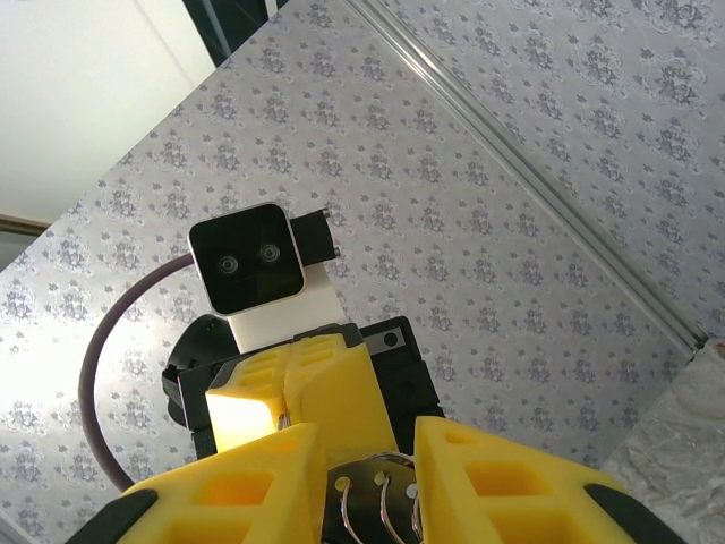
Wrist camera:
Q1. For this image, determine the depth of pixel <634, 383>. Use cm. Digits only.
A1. 80.8

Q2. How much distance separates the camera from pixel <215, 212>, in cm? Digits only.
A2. 74.4

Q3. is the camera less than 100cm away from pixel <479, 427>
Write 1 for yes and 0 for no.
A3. 1

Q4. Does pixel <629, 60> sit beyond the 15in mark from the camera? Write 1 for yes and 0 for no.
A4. 1

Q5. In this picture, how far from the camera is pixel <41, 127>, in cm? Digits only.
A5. 205.8

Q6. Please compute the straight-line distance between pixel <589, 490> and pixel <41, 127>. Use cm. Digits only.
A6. 262.5

